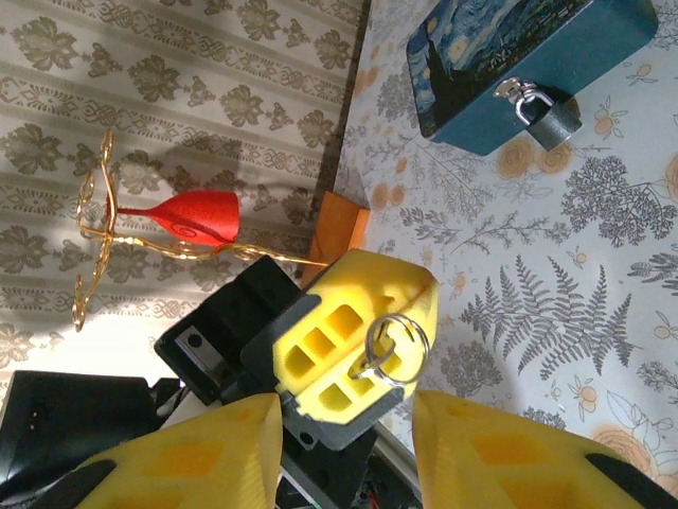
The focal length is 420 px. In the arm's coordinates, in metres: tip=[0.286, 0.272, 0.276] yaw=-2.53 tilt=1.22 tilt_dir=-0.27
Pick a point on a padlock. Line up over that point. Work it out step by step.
Padlock: pixel (558, 124)
Spot straight below the gripper: right of the picture
Error right in the picture ~ -0.058 m
Error up in the picture ~ 0.210 m
Picture right, in the arm's axes = (cos(yaw), sin(yaw)) = (cos(-2.53), sin(-2.53)) = (-0.819, -0.574)
Picture up, in the arm's axes = (-sin(yaw), cos(yaw)) = (0.574, -0.819)
Move = error right * picture right + error up * picture up = -0.058 * (-0.819, -0.574) + 0.210 * (0.574, -0.819) = (0.168, -0.139) m
Goal = tip + move = (0.286, 0.272) + (0.168, -0.139) = (0.454, 0.133) m
Distance to move = sqrt(0.168**2 + (-0.139)**2) = 0.218 m
Lined up before moving (within 0.02 m)? 0.218 >= 0.02, so no
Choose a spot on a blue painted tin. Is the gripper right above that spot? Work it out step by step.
Blue painted tin: pixel (471, 45)
Spot straight below the gripper: right of the picture
Error right in the picture ~ -0.081 m
Error up in the picture ~ 0.285 m
Picture right, in the arm's axes = (cos(yaw), sin(yaw)) = (cos(-2.53), sin(-2.53)) = (-0.819, -0.574)
Picture up, in the arm's axes = (-sin(yaw), cos(yaw)) = (0.574, -0.819)
Move = error right * picture right + error up * picture up = -0.081 * (-0.819, -0.574) + 0.285 * (0.574, -0.819) = (0.230, -0.187) m
Goal = tip + move = (0.286, 0.272) + (0.230, -0.187) = (0.516, 0.085) m
Distance to move = sqrt(0.230**2 + (-0.187)**2) = 0.296 m
Lined up (within 0.02 m)? 0.296 >= 0.02, so no
